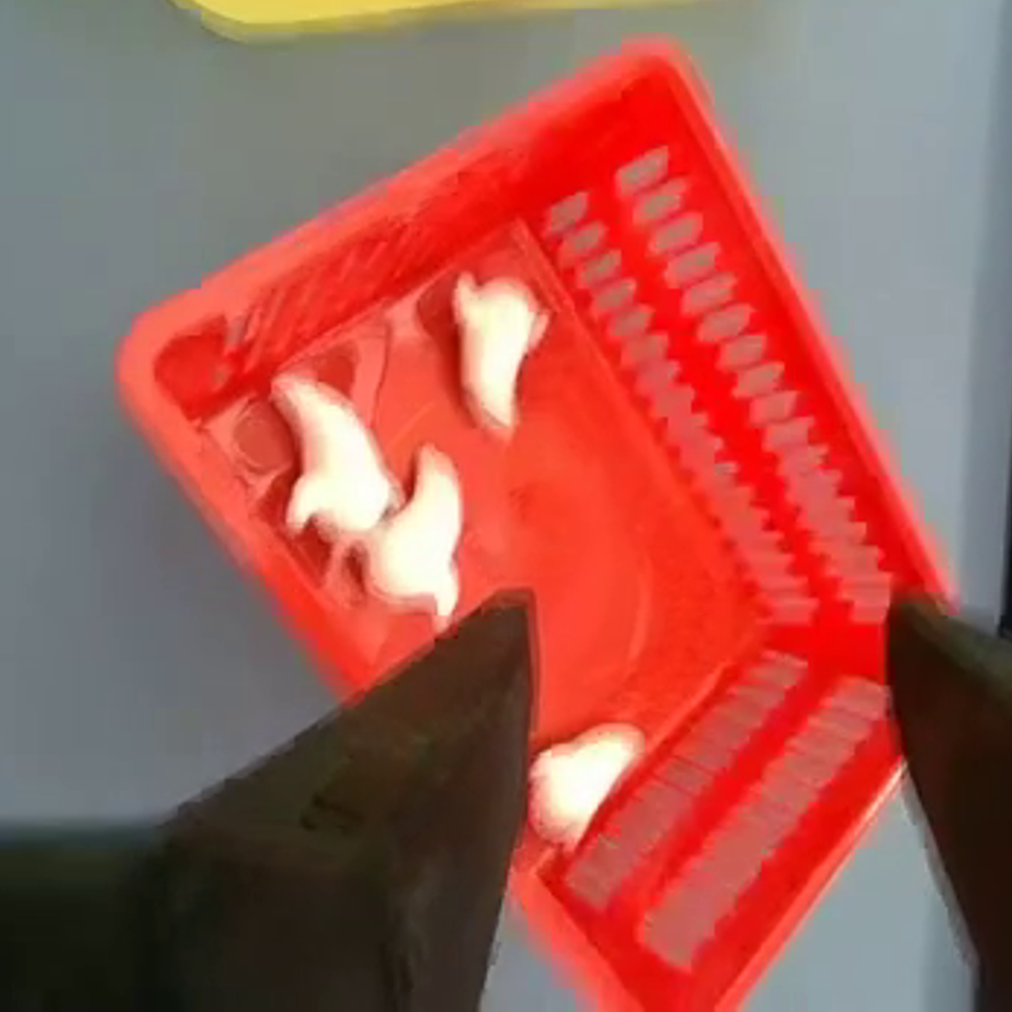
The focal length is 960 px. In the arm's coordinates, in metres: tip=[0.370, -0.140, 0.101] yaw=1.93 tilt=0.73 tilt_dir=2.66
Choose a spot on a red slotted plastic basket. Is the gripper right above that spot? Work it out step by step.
Red slotted plastic basket: pixel (683, 503)
Going straight down, the gripper lands at: (397, 622)
Error right in the picture ≈ 0.074 m
Error up in the picture ≈ 0.028 m
Picture right, in the arm's axes = (cos(yaw), sin(yaw)) = (cos(1.93), sin(1.93)) = (-0.352, 0.936)
Picture up, in the arm's axes = (-sin(yaw), cos(yaw)) = (-0.936, -0.352)
Move = error right · picture right + error up · picture up = 0.074 · (-0.352, 0.936) + 0.028 · (-0.936, -0.352) = (-0.052, 0.059) m
Goal = tip + move = (0.370, -0.140) + (-0.052, 0.059) = (0.318, -0.081) m
Distance to move = √((-0.052)² + 0.059²) = 0.079 m
Lined up (within 0.02 m)? 0.079 ≥ 0.02, so no
